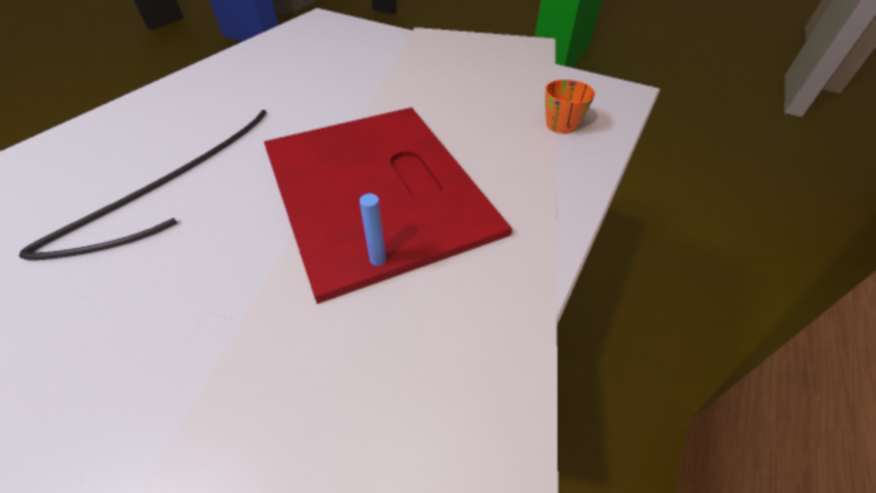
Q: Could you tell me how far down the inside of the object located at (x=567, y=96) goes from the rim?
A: about 0.03 m
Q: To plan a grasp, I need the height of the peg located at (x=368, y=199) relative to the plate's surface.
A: about 0.06 m
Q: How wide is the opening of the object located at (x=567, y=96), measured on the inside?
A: about 0.05 m
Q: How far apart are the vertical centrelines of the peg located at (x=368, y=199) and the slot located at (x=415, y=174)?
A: about 0.10 m
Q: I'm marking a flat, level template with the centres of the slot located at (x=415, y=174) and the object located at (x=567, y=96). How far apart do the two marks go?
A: about 0.18 m
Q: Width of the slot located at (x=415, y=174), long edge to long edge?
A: about 0.03 m
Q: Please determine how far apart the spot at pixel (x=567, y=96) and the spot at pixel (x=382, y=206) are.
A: about 0.24 m
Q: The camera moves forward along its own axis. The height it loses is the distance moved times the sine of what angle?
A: about 48 degrees
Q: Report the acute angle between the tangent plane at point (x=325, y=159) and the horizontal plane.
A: about 0 degrees
